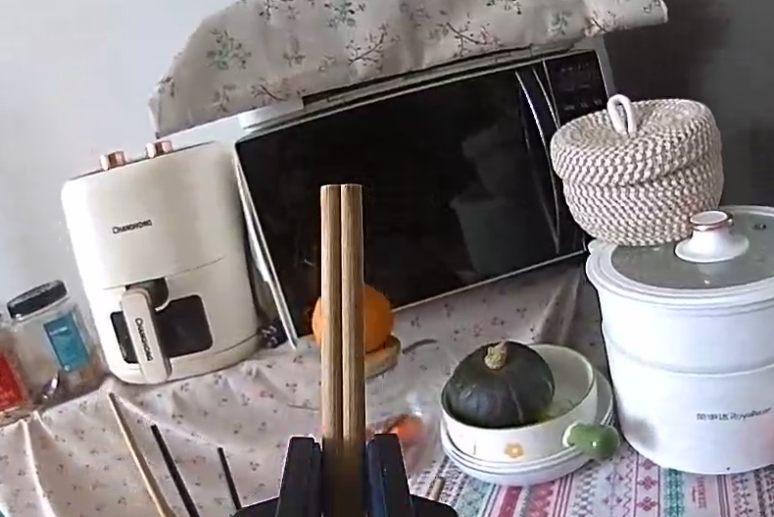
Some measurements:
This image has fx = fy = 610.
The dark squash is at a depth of 515 millimeters.
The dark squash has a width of 100 millimeters.
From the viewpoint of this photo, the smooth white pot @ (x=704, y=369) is 391 millimeters away.
